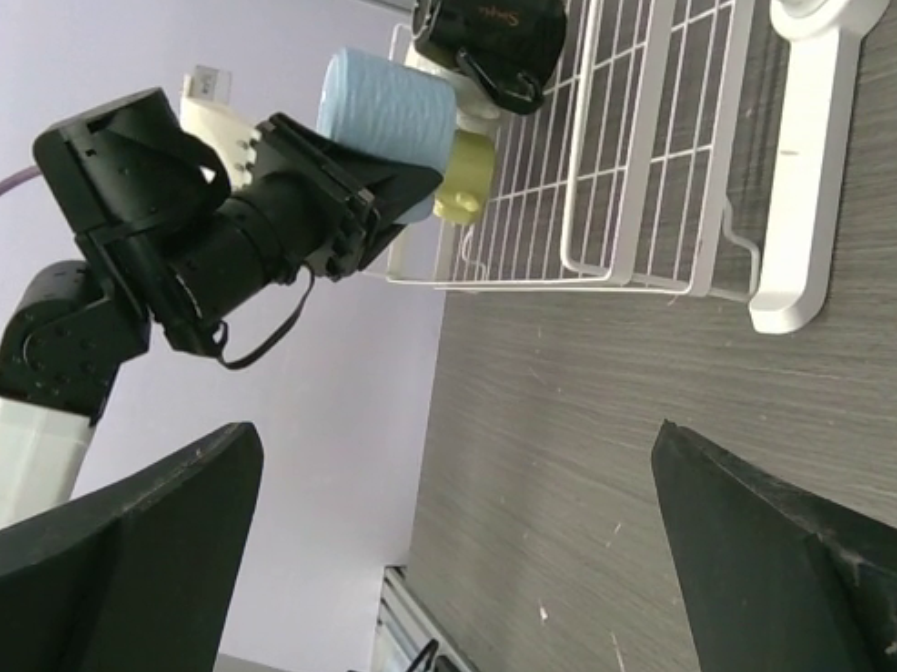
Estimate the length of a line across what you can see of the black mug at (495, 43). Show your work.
True size: about 12.4 cm
Edge pixels: (412, 21), (558, 60)
Size in pixels = sqrt((558 - 412)^2 + (60 - 21)^2) = 151 px
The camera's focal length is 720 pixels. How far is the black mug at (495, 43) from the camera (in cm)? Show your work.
Depth = focal length * true size / size in pixels = 720 * 12.4 / 151 = 59.1 cm
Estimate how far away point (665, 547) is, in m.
0.47
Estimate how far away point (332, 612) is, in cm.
93.8
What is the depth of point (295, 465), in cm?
89.6
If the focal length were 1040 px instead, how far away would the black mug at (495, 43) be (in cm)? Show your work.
Depth = focal length * true size / size in pixels = 1040 * 12.4 / 151 = 85.4 cm
